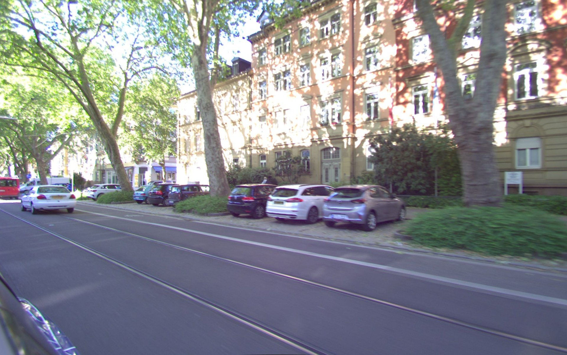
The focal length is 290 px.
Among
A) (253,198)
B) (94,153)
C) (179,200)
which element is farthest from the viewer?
(94,153)

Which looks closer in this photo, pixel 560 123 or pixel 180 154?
pixel 560 123

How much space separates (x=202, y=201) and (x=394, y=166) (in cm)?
1053

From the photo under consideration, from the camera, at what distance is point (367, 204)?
9126 millimetres

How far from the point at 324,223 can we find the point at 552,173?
13.2m

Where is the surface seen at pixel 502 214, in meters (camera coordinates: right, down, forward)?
(5.33, 0.88, 7.03)

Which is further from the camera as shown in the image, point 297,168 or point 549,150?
point 297,168

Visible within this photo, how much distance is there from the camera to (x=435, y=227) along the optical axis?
7403 mm

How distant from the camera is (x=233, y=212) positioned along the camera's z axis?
12.8 meters

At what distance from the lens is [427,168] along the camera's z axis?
52.5 feet

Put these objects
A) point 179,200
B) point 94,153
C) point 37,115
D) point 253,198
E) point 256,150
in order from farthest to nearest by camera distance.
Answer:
point 94,153, point 37,115, point 256,150, point 179,200, point 253,198

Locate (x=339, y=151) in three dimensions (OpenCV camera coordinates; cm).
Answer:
(463, -184, 2266)

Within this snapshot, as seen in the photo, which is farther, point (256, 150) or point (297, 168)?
point (256, 150)

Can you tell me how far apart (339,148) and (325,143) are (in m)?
1.23

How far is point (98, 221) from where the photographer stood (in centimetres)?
1180

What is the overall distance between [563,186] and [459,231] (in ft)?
40.1

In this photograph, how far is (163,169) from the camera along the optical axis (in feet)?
134

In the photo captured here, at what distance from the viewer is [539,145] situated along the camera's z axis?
15.3 metres

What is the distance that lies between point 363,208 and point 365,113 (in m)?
14.5

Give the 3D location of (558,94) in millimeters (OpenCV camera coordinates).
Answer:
(13931, -3968, 14665)

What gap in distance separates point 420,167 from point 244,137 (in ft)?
61.5

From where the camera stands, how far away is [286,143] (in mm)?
25604

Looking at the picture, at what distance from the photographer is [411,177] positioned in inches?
638
